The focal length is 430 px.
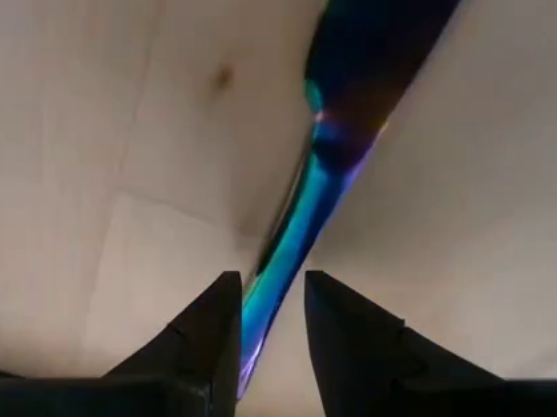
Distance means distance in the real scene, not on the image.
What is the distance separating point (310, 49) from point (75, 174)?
0.06 meters

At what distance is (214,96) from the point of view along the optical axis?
87 mm

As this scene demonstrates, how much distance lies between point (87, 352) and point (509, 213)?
0.14 m

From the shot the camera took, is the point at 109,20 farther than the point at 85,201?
No

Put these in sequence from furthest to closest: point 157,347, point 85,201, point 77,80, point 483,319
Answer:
point 483,319
point 85,201
point 77,80
point 157,347

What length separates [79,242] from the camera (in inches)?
4.58

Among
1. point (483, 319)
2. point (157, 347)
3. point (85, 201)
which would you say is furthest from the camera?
point (483, 319)

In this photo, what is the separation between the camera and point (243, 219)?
0.11 metres

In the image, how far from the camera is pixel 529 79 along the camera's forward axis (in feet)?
0.28

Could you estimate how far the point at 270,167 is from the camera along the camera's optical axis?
0.10 meters

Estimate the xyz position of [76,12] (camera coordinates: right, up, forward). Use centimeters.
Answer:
(-3.7, 3.6, 7.7)

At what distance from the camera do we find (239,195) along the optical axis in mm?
104

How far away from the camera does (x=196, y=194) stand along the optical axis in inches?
4.09

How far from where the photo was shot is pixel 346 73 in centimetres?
8.3

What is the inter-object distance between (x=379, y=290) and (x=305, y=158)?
50 millimetres

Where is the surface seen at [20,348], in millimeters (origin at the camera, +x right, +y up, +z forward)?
(-99, -54, 155)

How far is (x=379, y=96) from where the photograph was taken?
0.281 ft

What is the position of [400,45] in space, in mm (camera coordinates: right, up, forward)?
(22, 29, 79)

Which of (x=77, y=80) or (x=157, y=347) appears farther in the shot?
(x=77, y=80)

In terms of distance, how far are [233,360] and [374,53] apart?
60 millimetres

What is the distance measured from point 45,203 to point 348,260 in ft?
0.27

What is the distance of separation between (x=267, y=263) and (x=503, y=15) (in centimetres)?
7.4

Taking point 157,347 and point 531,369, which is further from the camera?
point 531,369
